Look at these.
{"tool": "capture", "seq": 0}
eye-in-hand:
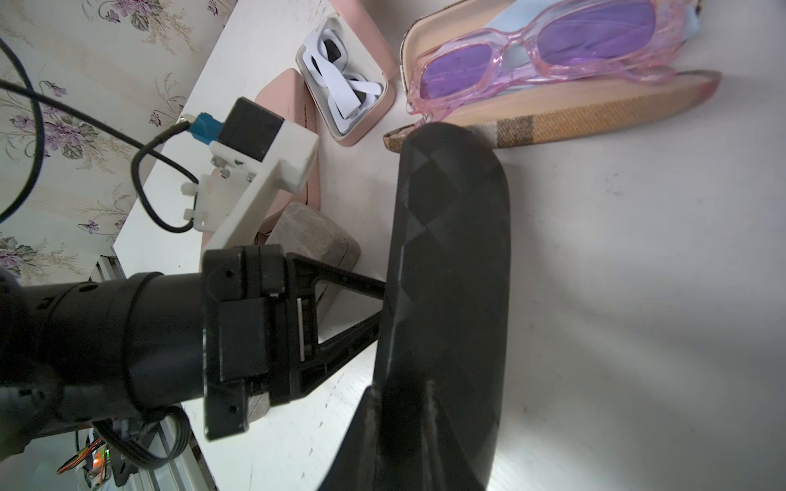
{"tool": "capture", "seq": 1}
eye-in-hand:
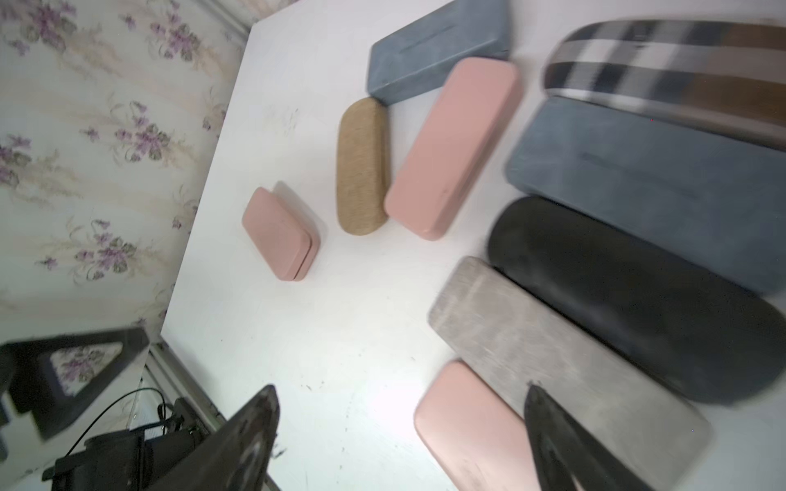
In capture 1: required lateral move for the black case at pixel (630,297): right
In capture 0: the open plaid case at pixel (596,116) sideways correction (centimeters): right by 9.7
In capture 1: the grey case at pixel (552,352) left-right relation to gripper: right
